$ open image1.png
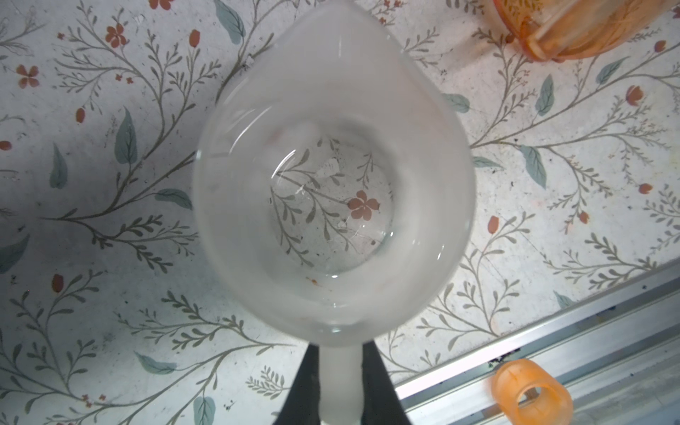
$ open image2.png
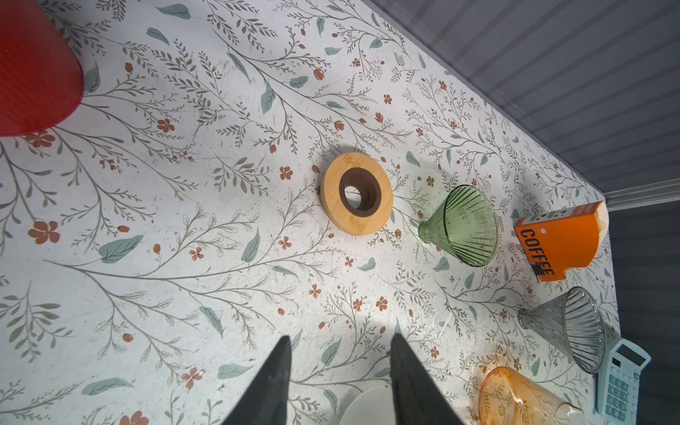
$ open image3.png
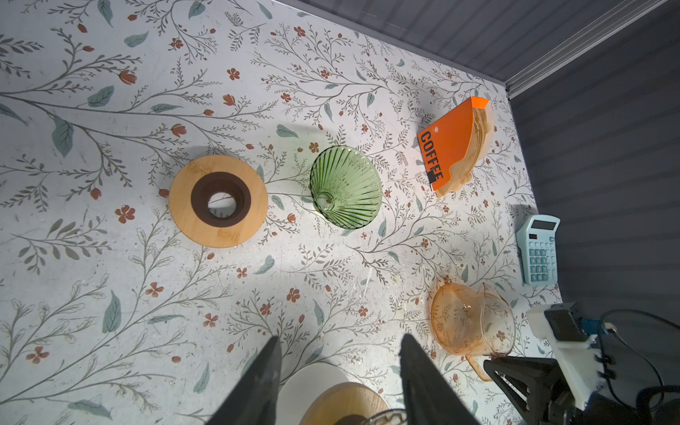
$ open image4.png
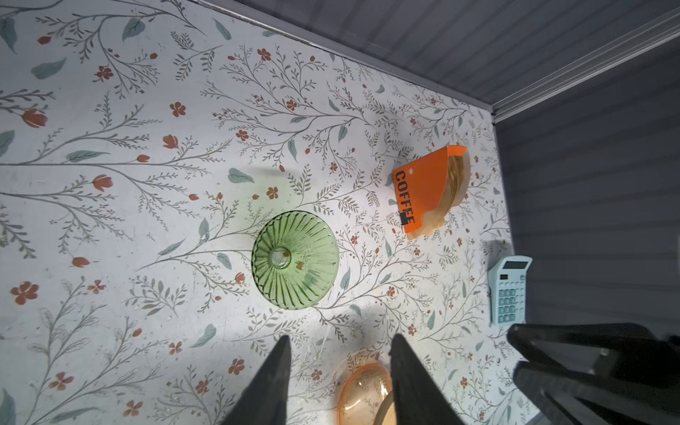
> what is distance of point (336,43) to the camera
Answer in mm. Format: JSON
{"result_mm": 438}
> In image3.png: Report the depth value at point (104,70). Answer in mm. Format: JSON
{"result_mm": 266}
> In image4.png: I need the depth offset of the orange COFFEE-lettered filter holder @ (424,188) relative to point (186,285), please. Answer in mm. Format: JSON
{"result_mm": 119}
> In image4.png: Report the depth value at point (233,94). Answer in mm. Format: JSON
{"result_mm": 322}
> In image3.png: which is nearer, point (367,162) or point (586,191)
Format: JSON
{"result": "point (367,162)"}
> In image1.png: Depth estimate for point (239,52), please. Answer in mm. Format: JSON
{"result_mm": 147}
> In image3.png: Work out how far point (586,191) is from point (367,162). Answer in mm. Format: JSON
{"result_mm": 647}
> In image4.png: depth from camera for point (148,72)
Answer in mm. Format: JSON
{"result_mm": 278}
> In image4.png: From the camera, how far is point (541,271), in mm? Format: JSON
{"result_mm": 623}
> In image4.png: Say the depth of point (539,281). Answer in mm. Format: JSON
{"result_mm": 629}
